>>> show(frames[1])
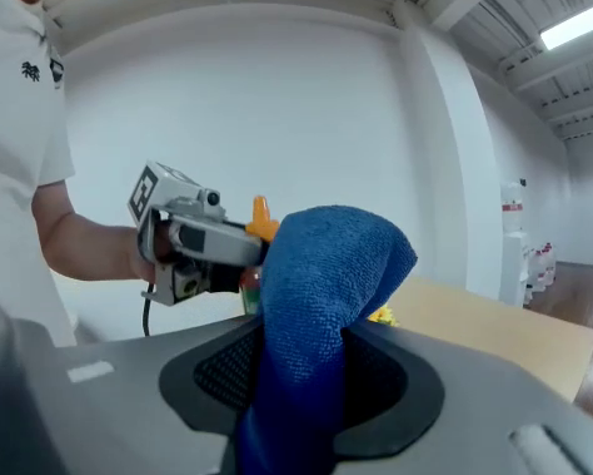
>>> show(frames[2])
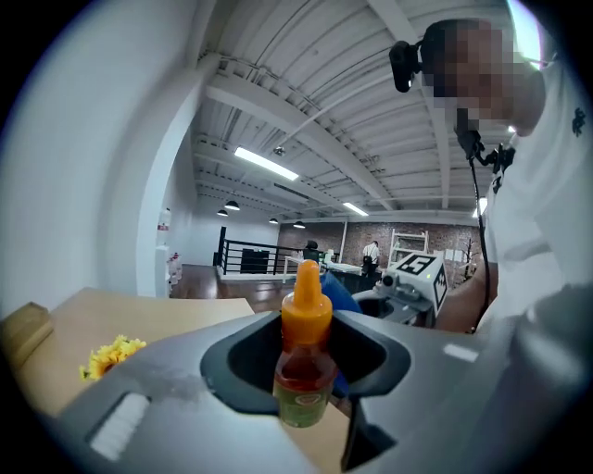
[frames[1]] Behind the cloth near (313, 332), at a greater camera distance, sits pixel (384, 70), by 91 centimetres.
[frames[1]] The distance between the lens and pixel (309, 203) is 96 centimetres.
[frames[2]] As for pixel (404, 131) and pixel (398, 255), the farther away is pixel (398, 255).
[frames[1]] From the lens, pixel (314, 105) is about 93 centimetres away.
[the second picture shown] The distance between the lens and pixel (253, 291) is 266 centimetres.
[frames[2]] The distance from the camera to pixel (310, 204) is 498 centimetres.
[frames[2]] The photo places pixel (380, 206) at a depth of 418 centimetres.
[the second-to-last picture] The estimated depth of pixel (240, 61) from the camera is 86 centimetres.
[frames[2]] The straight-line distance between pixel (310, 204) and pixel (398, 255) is 338 centimetres.
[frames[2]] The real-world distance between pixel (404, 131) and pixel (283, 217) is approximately 470 centimetres.
